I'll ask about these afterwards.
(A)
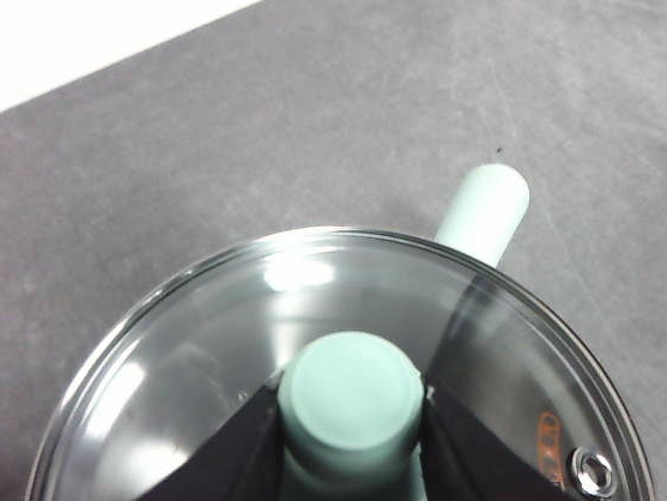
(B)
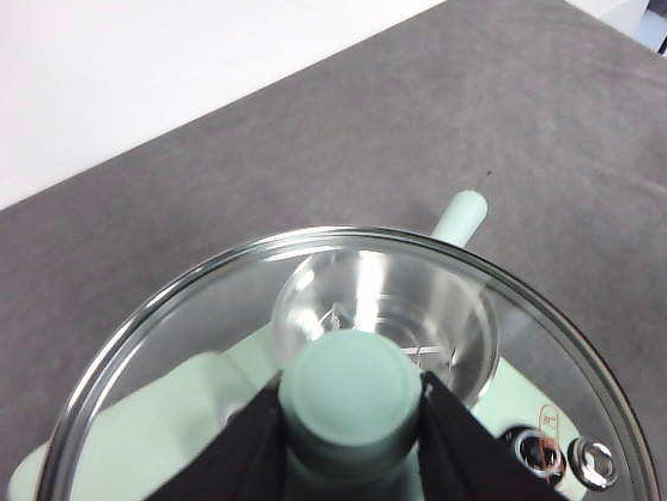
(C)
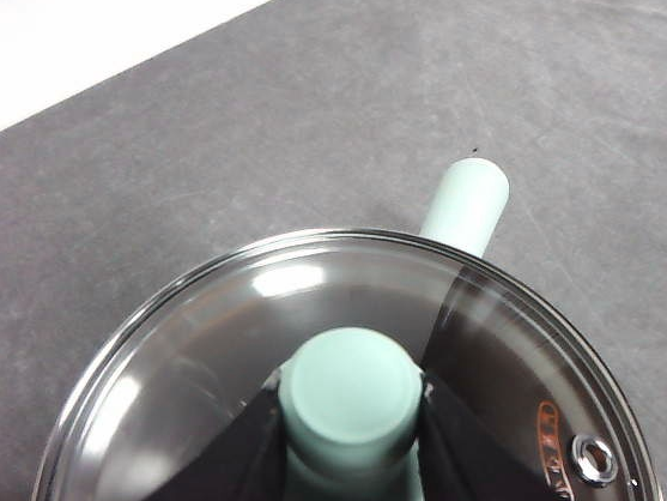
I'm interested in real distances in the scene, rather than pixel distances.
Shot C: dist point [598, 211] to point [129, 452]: 35.8 cm
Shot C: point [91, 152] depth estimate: 43.0 cm
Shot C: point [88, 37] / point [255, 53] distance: 14.1 cm
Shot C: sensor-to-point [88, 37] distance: 45.8 cm
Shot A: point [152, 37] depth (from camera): 49.4 cm
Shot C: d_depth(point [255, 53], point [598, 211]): 12.2 cm
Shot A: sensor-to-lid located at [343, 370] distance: 10.7 cm
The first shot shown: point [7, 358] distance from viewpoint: 31.5 cm
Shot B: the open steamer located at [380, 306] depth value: 18.0 cm
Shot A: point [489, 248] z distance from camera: 22.2 cm
